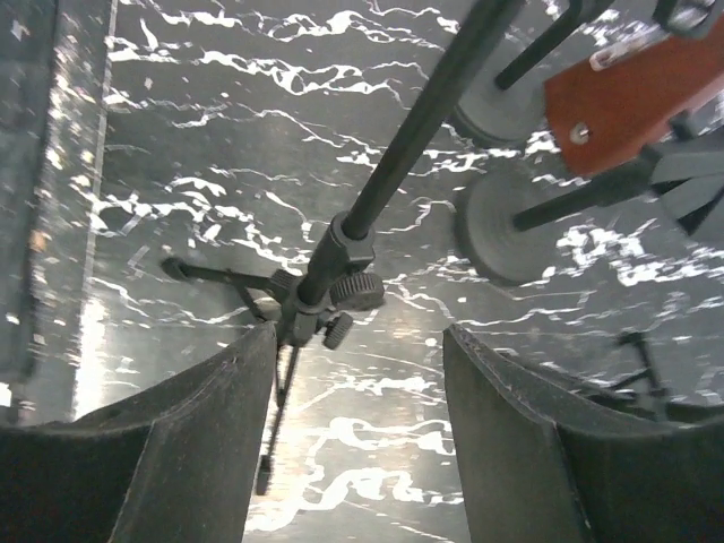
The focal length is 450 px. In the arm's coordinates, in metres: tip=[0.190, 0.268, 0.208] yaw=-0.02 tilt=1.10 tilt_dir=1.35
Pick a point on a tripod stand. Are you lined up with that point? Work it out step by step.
Tripod stand: at (335, 285)
Spot straight below the gripper: (295, 345)
Gap right in the image: about 0.003 m
Gap up in the image: about 0.022 m
Image right, in the arm's axes = (cos(yaw), sin(yaw)) = (cos(-0.02), sin(-0.02)) = (1.000, -0.020)
Image up, in the arm's axes = (-sin(yaw), cos(yaw)) = (0.020, 1.000)
Move = gap right * image right + gap up * image up = 0.003 * (1.000, -0.020) + 0.022 * (0.020, 1.000) = (0.003, 0.022) m
Goal = tip + move = (0.190, 0.268) + (0.003, 0.022) = (0.193, 0.290) m
Length of the move = sqrt(0.003^2 + 0.022^2) = 0.022 m
Lined up (within 0.02 m)? 0.022 >= 0.02, so no
